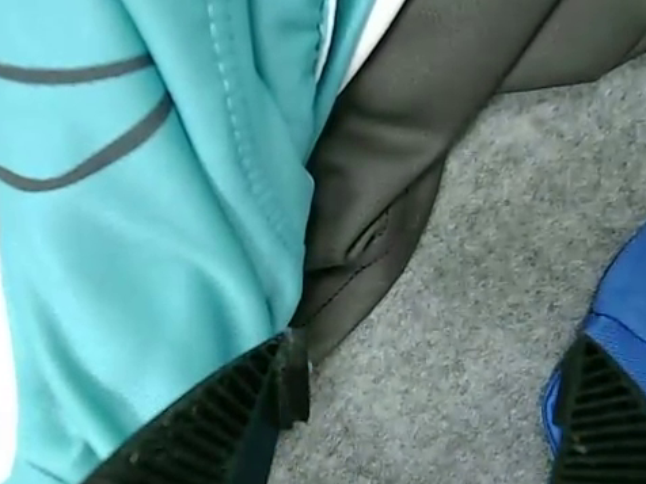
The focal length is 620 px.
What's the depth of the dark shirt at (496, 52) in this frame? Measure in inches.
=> approx. 5.7 in
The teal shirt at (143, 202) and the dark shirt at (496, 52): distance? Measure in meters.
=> approx. 0.087 m
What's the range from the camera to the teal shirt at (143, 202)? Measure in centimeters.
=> approx. 11.9 cm
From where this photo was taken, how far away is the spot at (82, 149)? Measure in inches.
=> approx. 4.5 in
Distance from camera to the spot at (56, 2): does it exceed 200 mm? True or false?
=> false
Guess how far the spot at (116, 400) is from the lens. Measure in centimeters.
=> approx. 13.4 cm
